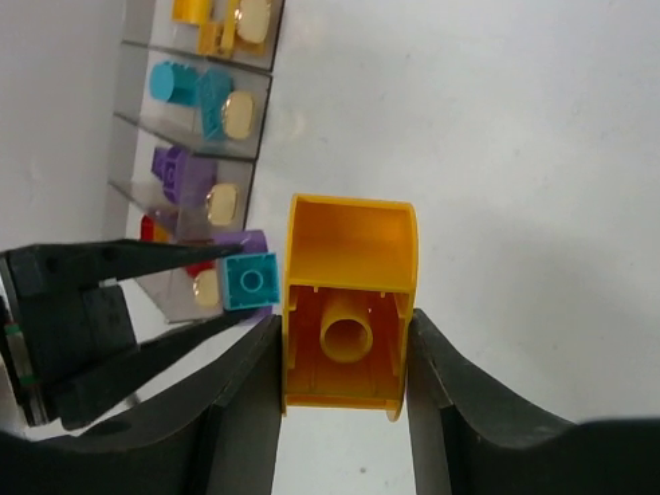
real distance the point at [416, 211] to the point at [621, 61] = 5.8 in
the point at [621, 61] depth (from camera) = 9.6 in
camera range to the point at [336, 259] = 5.4 in
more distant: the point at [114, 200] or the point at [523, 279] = the point at [114, 200]
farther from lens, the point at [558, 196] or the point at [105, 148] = the point at [105, 148]
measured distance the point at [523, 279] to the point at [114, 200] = 27.8 in
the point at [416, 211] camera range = 13.6 in
